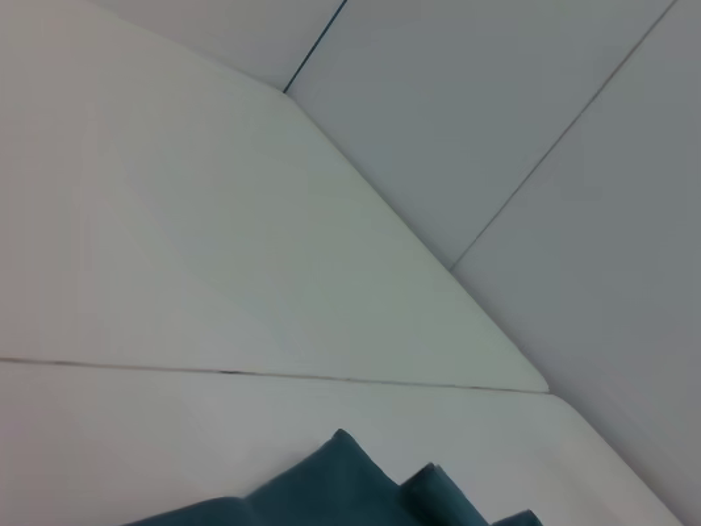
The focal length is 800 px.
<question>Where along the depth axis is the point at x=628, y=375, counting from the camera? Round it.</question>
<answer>81 cm</answer>
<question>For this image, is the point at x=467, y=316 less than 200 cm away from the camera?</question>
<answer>Yes</answer>
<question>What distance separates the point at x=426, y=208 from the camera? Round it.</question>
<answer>97 cm</answer>
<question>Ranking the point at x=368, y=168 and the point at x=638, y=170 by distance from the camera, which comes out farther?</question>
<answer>The point at x=368, y=168</answer>
